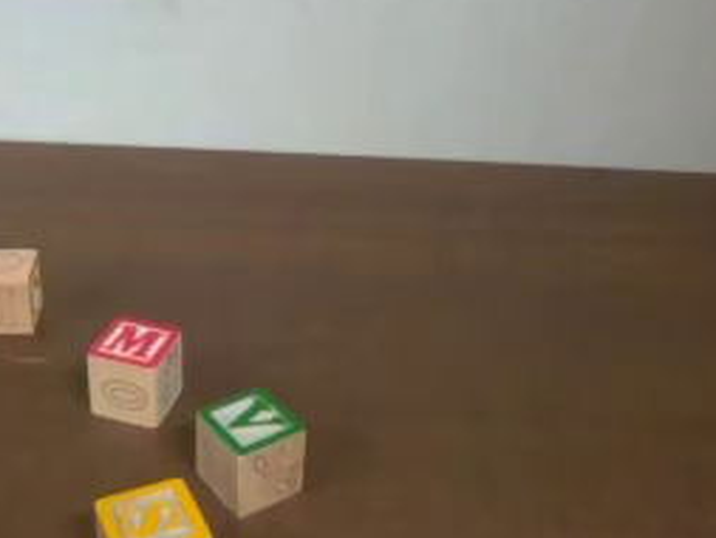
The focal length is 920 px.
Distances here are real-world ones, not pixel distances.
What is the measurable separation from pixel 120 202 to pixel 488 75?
0.25 meters

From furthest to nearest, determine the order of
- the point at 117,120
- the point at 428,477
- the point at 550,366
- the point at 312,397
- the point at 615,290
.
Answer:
the point at 117,120, the point at 615,290, the point at 550,366, the point at 312,397, the point at 428,477

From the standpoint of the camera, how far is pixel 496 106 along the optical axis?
0.61 m

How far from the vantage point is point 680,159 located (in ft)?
2.09

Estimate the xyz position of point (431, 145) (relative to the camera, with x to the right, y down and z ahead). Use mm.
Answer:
(47, -82, 624)

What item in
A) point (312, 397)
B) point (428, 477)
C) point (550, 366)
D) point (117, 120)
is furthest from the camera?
point (117, 120)

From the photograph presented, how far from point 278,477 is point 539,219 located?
285 mm

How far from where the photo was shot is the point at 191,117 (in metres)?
0.60

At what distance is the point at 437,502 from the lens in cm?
34.9

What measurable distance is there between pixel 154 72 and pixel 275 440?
34.1cm

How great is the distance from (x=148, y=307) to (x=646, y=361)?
9.30 inches

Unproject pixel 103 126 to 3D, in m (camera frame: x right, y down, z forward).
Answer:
(-0.173, -0.097, 0.604)

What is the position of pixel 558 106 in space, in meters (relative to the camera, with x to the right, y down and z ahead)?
(0.127, -0.105, 0.614)

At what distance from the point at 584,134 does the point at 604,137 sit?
0.01m

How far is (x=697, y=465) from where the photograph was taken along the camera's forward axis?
15.05 inches

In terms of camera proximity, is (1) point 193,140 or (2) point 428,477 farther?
(1) point 193,140

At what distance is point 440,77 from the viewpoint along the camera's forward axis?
1.973 ft

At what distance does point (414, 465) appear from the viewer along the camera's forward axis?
1.196 ft

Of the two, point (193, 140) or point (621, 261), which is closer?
point (621, 261)

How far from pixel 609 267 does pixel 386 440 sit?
0.663ft

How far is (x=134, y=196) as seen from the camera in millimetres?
547

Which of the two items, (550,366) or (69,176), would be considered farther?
(69,176)

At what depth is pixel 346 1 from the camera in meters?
0.57
